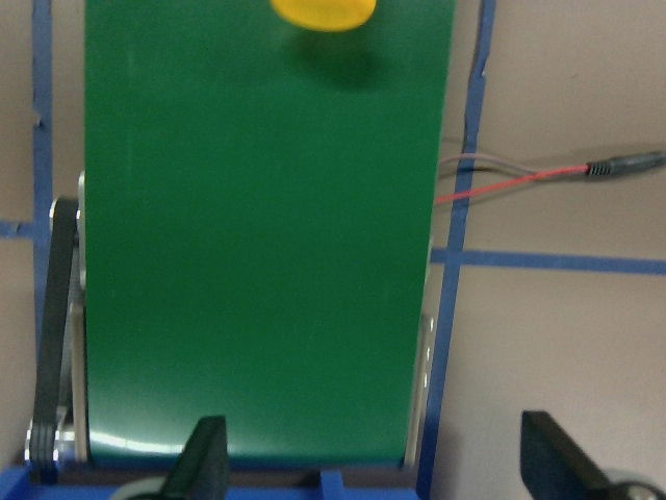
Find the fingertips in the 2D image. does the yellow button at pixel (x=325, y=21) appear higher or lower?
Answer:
higher
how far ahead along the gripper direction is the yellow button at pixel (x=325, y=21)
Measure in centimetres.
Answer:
4.1 cm
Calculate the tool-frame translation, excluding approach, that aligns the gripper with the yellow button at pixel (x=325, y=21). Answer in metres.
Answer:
0.016 m to the left and 0.141 m up
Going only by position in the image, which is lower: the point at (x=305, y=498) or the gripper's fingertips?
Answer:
the point at (x=305, y=498)
